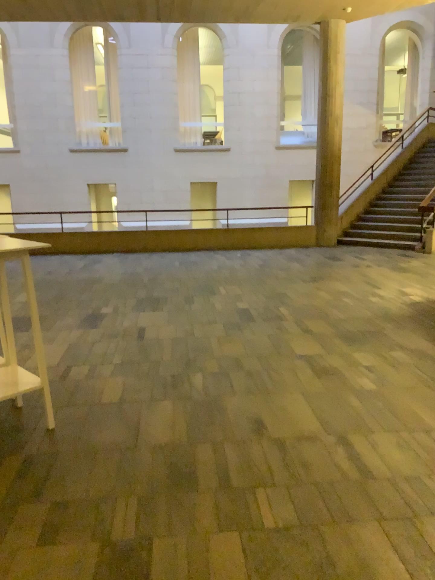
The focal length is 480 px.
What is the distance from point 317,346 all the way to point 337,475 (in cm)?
196

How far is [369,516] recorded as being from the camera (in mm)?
2230

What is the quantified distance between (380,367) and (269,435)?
1452 millimetres

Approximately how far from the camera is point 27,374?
3.18 meters

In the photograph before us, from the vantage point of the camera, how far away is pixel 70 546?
208 centimetres

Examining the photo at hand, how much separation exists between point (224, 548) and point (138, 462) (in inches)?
31.3

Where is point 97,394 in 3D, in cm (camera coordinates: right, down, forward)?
(-87, 81, 354)

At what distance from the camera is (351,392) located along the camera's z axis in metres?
3.52

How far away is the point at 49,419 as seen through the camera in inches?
119

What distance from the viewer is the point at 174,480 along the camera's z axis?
2.53m

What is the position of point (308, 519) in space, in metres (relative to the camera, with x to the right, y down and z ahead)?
(0.42, 1.08, 2.22)

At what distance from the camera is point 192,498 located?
2379mm

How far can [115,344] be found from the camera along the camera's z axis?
455cm

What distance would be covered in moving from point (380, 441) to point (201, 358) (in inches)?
69.8

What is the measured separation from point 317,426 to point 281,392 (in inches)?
20.6

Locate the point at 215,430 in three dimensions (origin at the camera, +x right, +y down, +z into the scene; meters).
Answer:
(-0.01, 0.92, 3.02)

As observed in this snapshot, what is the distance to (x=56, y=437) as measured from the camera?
2955 mm
